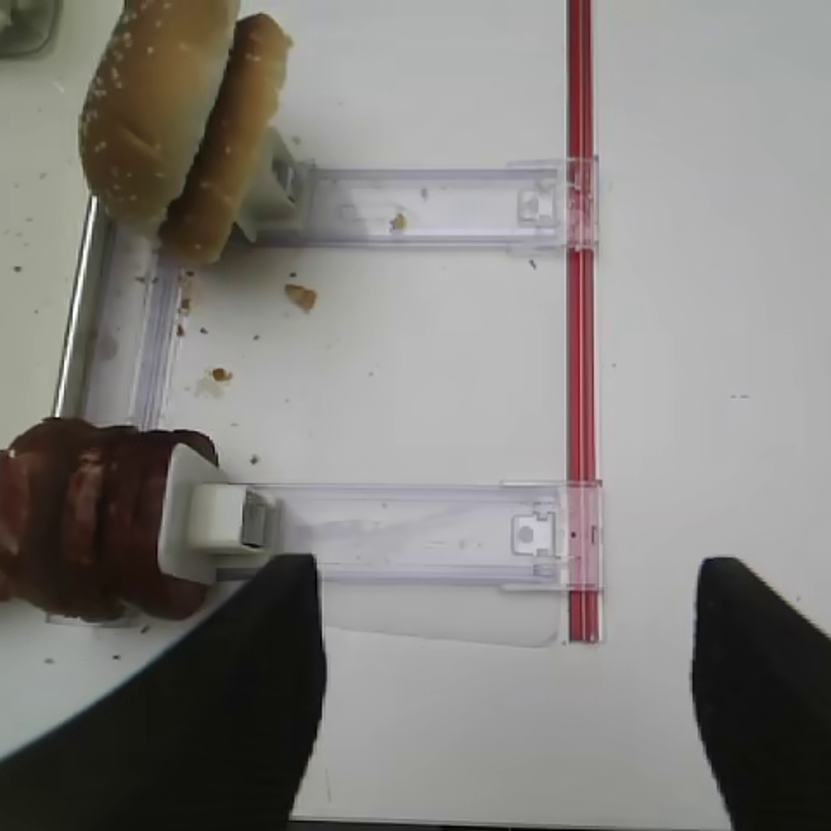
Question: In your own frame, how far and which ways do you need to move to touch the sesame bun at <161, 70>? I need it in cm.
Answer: 9.8 cm left, 7.0 cm up and 16.0 cm forward, gripper frame.

